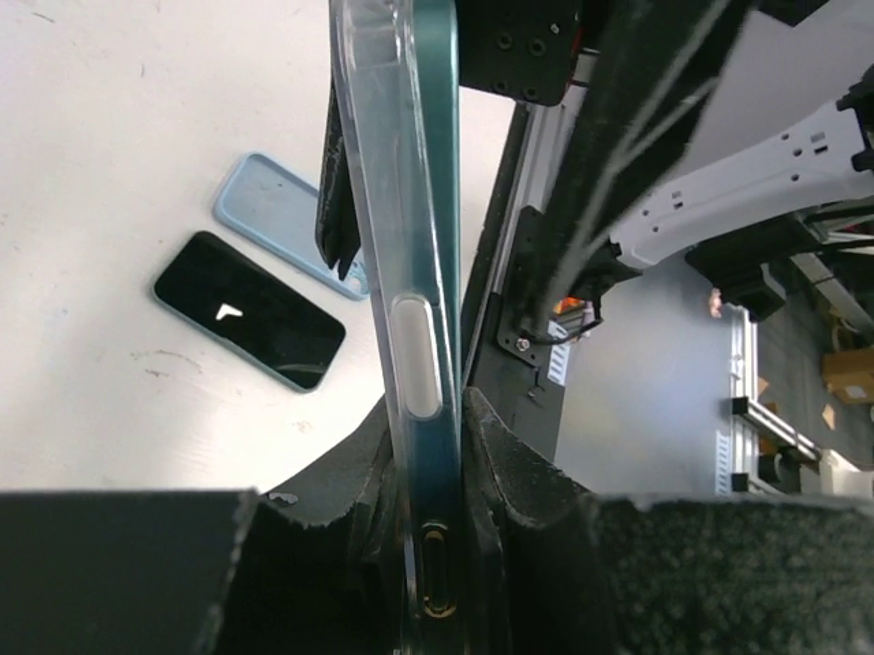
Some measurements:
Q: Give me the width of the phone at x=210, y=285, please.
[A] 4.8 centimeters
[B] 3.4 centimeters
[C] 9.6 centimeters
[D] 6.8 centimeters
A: D
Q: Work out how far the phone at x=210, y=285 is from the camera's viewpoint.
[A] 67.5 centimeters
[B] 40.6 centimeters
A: B
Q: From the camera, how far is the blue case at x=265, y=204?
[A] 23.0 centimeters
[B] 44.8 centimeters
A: B
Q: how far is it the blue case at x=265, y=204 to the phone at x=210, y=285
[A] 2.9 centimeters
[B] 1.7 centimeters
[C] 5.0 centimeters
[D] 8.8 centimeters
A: D
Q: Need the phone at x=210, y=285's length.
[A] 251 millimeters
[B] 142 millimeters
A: B
